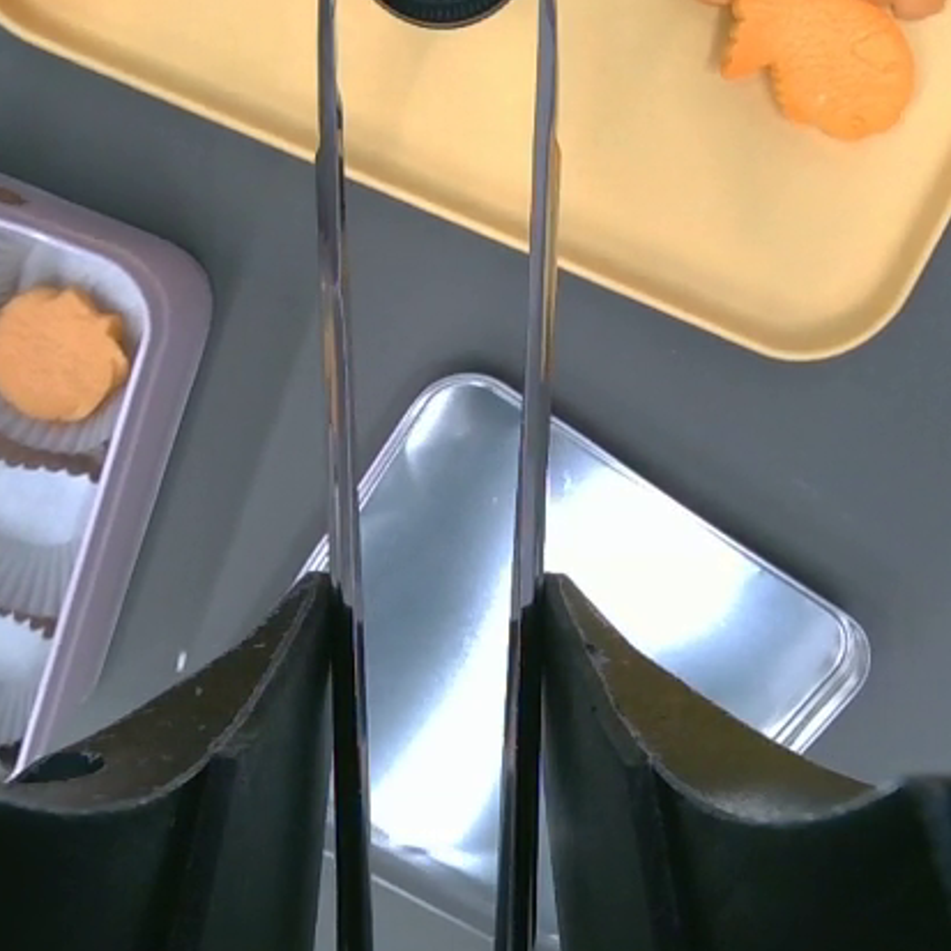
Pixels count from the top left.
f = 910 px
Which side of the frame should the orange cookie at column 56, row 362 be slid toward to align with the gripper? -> right
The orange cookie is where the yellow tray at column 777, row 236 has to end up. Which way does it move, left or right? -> left
